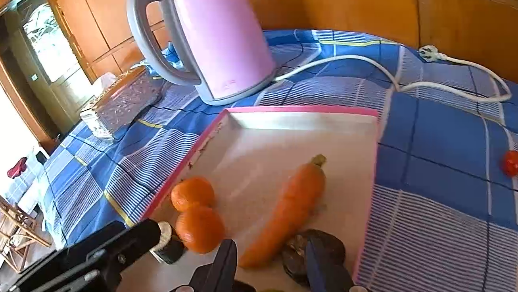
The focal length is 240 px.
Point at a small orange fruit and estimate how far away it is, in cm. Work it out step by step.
Location: (190, 192)
Opposite edges: (170, 197), (213, 189)
Span in the image = √((213 - 170)² + (197 - 189)²) = 44 px
True span ≈ 4.0 cm
Distance = focal length · true span / span in the image = 240 · 4.0 / 44 = 21.8 cm
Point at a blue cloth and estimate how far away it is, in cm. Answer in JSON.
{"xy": [470, 238], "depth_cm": 14.3}
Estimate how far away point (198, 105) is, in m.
0.403
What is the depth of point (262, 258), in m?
0.169
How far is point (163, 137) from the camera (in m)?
0.363
